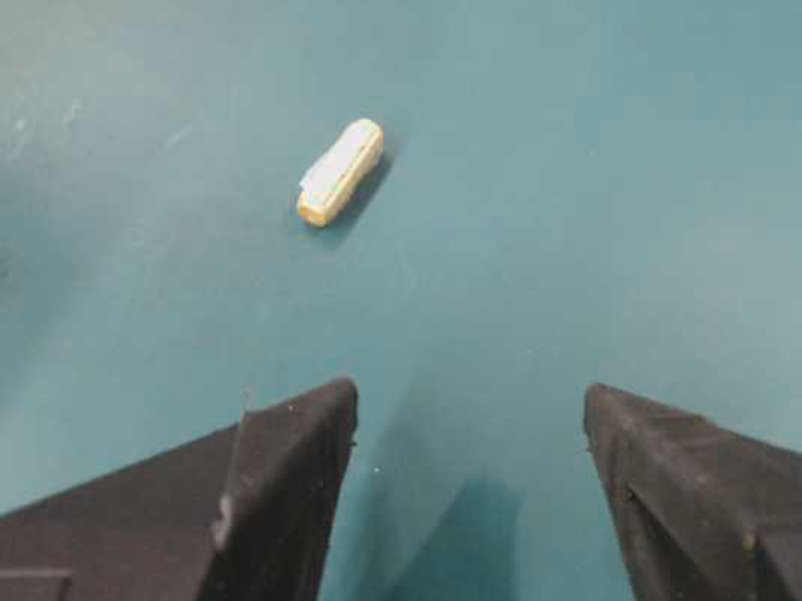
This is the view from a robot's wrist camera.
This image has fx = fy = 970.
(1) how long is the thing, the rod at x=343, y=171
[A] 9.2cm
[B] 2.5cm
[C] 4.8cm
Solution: B
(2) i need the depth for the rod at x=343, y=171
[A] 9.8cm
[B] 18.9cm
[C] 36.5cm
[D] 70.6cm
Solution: B
